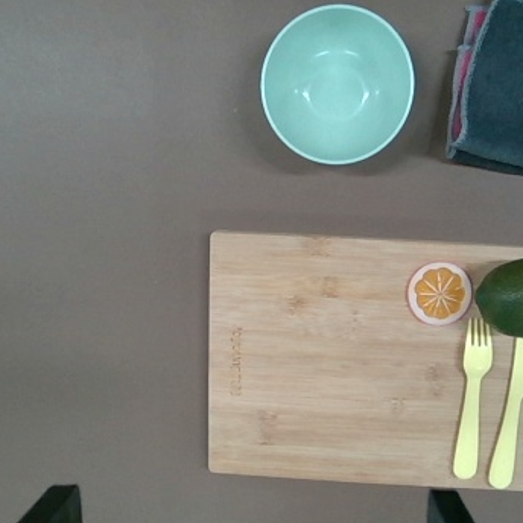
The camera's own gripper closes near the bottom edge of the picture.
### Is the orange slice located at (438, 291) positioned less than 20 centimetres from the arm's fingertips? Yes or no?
No

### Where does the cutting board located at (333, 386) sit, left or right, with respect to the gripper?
Right

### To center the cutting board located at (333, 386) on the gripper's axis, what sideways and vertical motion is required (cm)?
Right 4.7 centimetres, then down 7.6 centimetres

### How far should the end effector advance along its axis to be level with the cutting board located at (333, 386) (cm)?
38.3 centimetres

